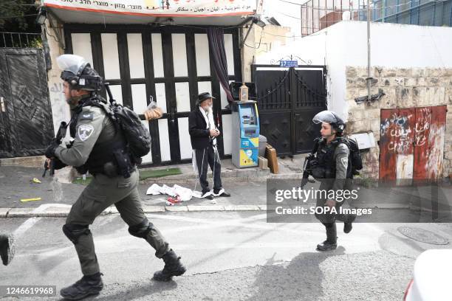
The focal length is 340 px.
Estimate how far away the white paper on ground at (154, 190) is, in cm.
650.8
